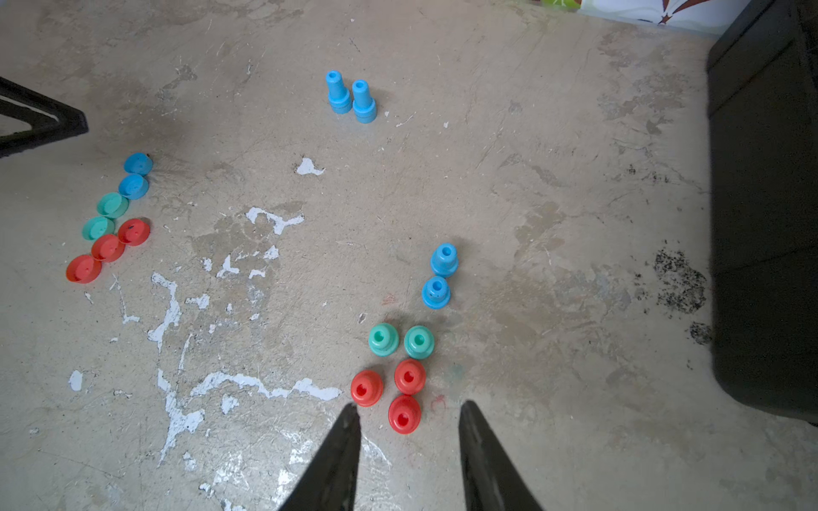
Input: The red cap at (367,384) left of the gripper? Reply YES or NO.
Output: YES
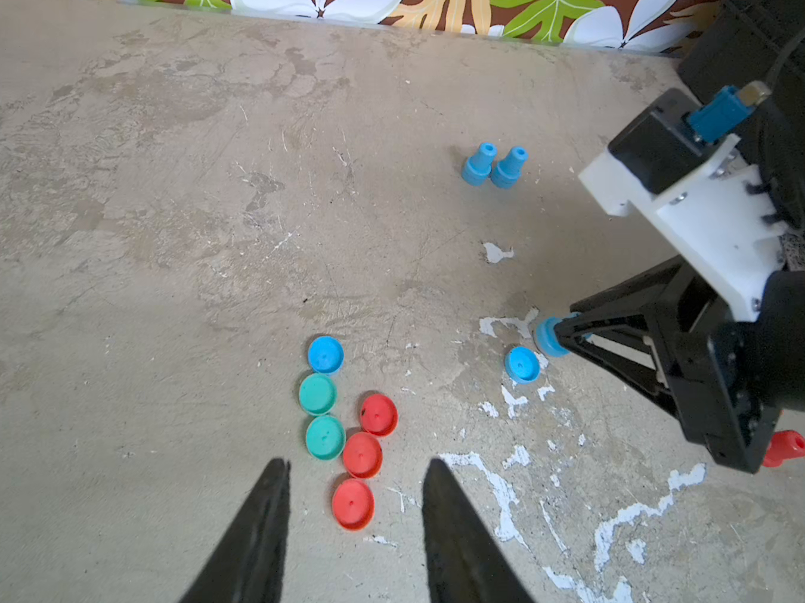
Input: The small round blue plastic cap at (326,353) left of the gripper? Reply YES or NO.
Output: YES
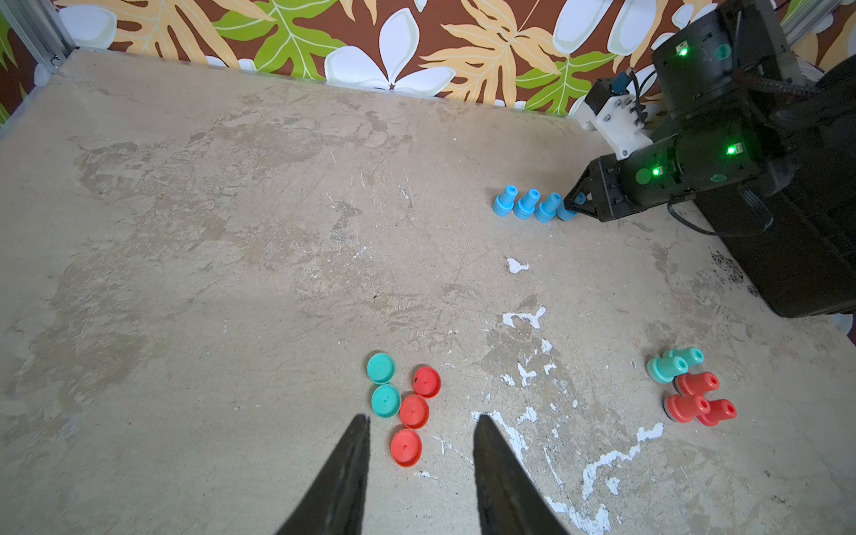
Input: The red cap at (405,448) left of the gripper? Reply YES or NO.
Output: YES
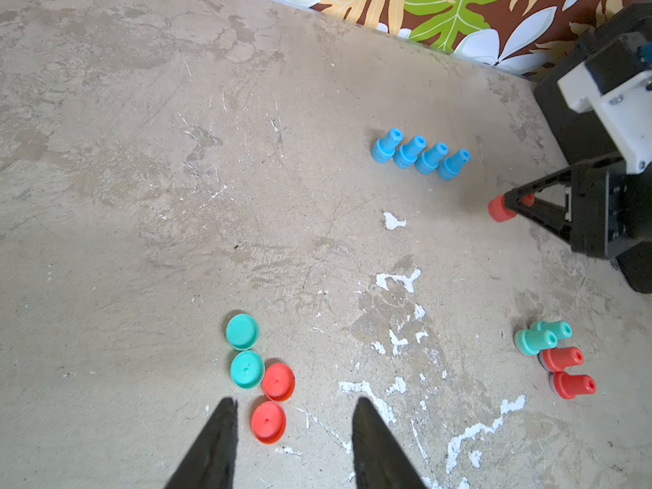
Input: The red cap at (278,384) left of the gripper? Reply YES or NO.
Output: YES
